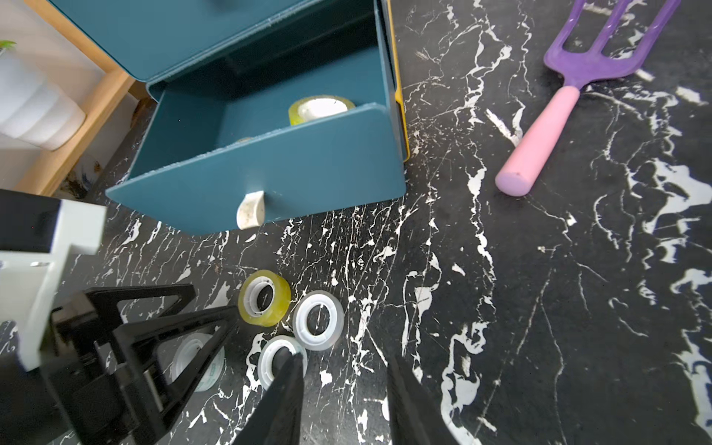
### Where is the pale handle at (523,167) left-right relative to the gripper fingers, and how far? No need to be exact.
right 14 centimeters

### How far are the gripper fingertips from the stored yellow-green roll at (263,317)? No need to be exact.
about 16 centimeters

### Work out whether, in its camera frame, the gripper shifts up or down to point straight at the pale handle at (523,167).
up

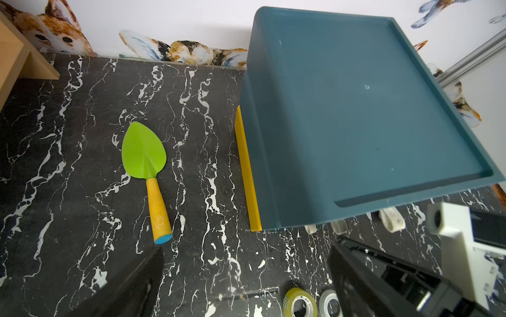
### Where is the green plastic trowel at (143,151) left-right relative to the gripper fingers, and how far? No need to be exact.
left 19 centimeters

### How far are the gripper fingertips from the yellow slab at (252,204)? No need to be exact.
about 18 centimeters

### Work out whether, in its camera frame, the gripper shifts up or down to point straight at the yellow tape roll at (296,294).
down

